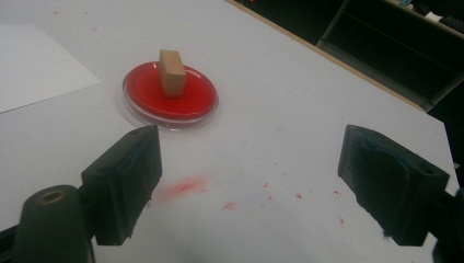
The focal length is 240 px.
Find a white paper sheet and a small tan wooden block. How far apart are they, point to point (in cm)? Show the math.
White paper sheet: pixel (34, 66), depth ≈ 18.8 cm
Small tan wooden block: pixel (171, 73), depth ≈ 17.6 cm
Offset in the image plane ≈ 11.3 cm
Depth offset = 18.8 - 17.6 = 1.2 cm
Straight-line distance = √(offset in the image plane² + depth offset²) = √(11.3² + 1.2²) = 11.4 cm
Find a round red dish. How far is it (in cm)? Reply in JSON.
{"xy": [170, 102], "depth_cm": 18.8}
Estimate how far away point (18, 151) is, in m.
0.14
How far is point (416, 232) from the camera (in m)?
0.07
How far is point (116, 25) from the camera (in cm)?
27.4
